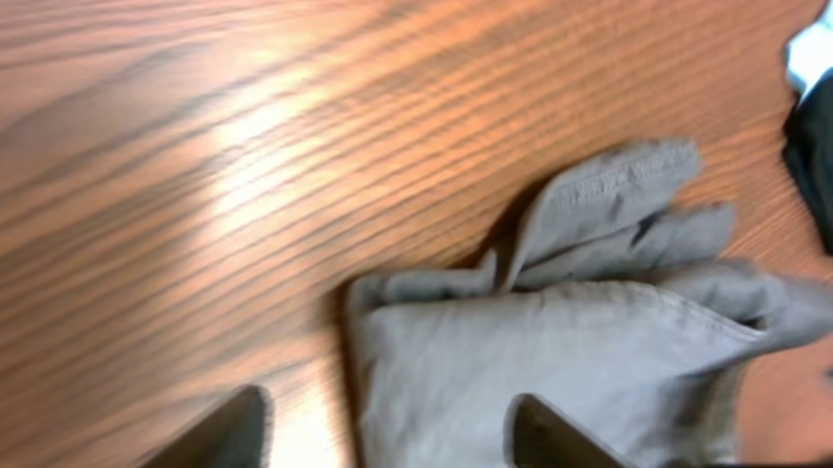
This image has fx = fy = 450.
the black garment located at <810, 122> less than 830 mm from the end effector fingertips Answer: yes
